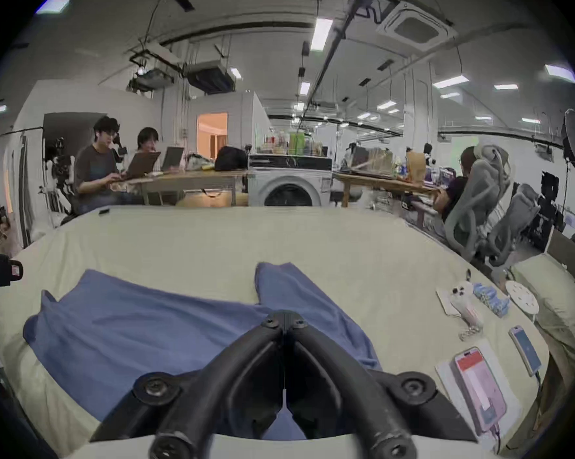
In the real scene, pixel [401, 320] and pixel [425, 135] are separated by 687.5 cm, point to point.
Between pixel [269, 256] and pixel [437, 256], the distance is 56.7 cm.
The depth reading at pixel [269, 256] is 47.8 cm.
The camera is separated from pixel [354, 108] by 691.4 cm.
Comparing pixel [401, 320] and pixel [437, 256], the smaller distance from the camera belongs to pixel [401, 320].
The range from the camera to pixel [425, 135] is 448.2 cm.
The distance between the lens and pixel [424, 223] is 107.2 cm.
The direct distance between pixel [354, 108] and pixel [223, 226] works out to 895.1 cm.
